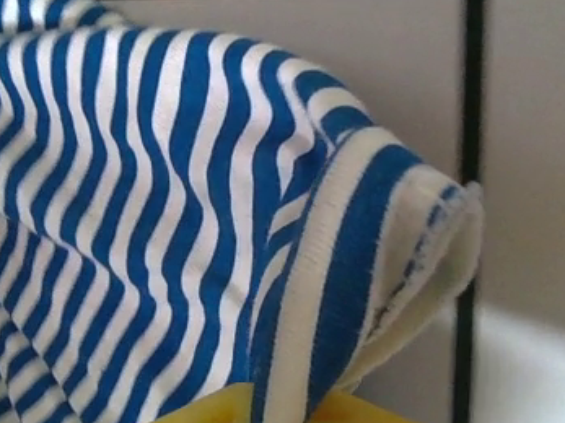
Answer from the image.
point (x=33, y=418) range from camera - 20 centimeters
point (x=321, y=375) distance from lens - 8 centimeters
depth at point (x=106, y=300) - 17 centimeters
